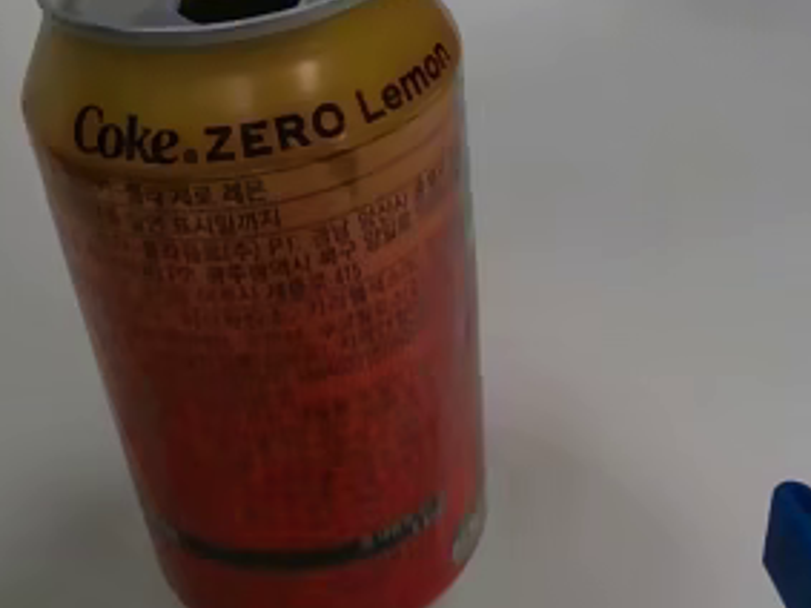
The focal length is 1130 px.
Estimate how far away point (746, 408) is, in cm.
24.6
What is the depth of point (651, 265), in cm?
29.2
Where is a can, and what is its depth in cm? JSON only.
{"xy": [256, 176], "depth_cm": 14.5}
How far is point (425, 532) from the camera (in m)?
0.19
